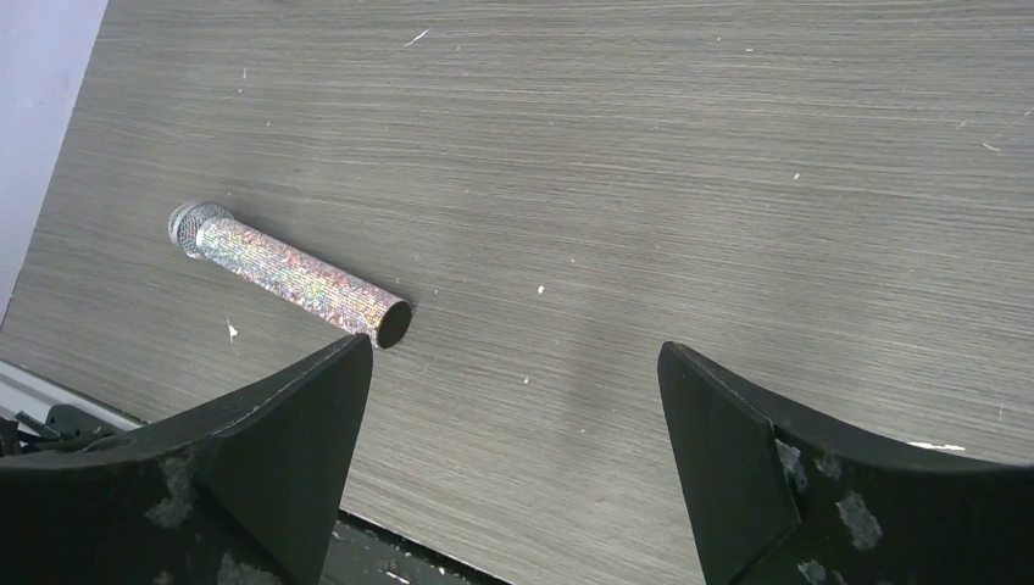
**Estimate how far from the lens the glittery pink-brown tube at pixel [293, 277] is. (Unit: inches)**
15.1 inches.

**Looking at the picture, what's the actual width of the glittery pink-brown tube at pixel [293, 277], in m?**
0.036 metres.

